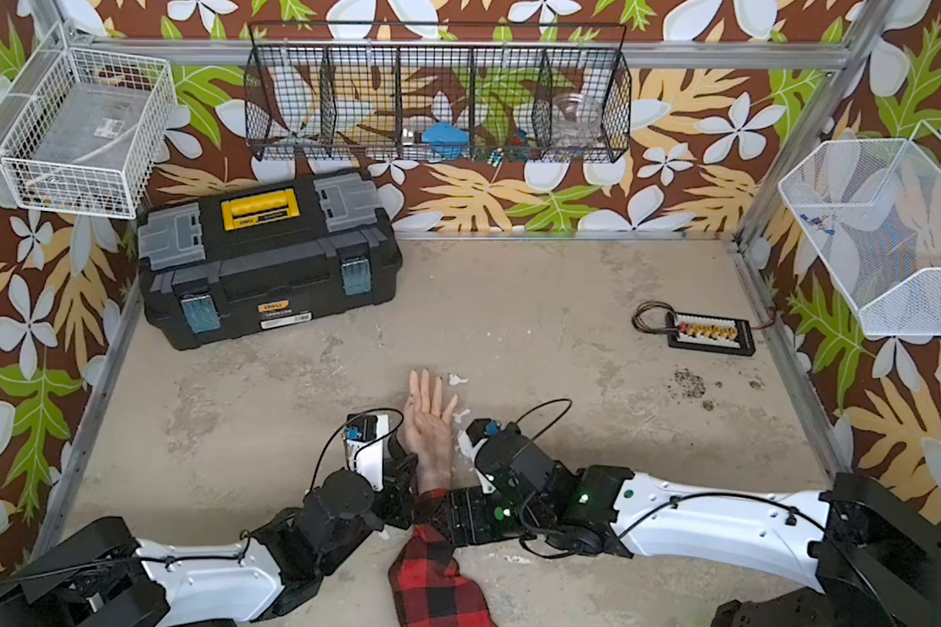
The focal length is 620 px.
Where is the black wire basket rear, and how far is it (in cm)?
(364, 92), 99.2 cm
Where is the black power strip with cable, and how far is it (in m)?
(711, 334), 1.070 m
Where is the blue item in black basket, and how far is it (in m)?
(448, 141), 0.958 m
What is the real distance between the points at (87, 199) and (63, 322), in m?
0.266
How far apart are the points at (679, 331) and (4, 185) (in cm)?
103.4
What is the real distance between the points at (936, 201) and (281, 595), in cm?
92.7
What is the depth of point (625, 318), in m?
1.112
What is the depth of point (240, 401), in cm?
100.8
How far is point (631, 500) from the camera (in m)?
0.587
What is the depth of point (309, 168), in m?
1.142
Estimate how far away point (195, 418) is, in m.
0.988
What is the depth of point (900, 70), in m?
0.869
